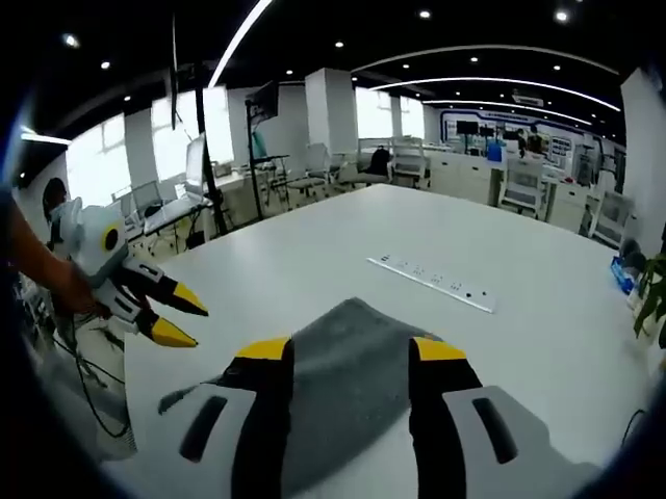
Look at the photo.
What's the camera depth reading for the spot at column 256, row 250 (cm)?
56.0 cm
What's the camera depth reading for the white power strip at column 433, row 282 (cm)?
38.7 cm
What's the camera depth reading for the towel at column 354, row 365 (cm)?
24.9 cm
